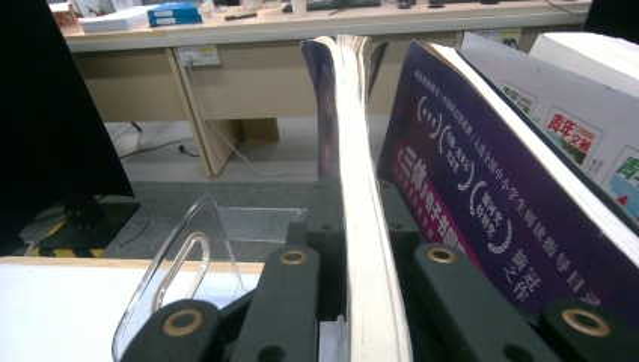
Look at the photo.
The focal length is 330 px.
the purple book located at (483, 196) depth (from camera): 10.8 cm
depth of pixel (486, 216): 10.4 cm
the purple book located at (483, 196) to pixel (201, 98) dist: 155.9 cm
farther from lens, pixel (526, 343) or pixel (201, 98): pixel (201, 98)
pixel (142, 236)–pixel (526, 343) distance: 158.3 cm
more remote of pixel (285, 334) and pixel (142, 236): pixel (142, 236)
